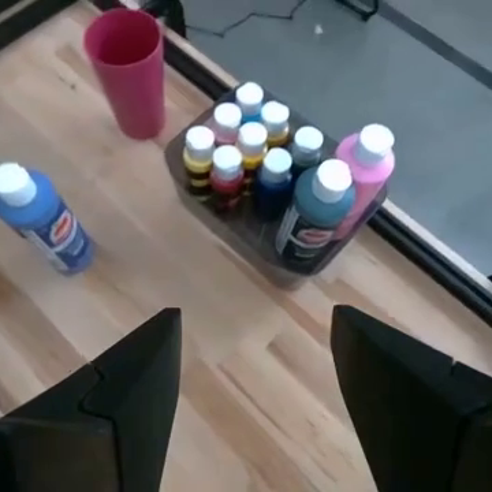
1. Am I, at my fingertips, closer than 0.64 m to the blue bottle seen at (29, 205)?
Yes.
2. how much do we translate the arm in the plane at right angles to the fingers to target the tall pink bottle seen at (364, 151)
Report lengths in m. Answer in a sentence.
You point straight at the tall pink bottle seen at (364, 151) after moving 0.10 m right and 0.00 m up.
3. how far ahead of the gripper tips is the tall pink bottle seen at (364, 151) along its axis
Report lengths in m. Answer in a sentence.
Measured along the approach axis, the fingertips are short of the tall pink bottle seen at (364, 151) by 0.26 m.
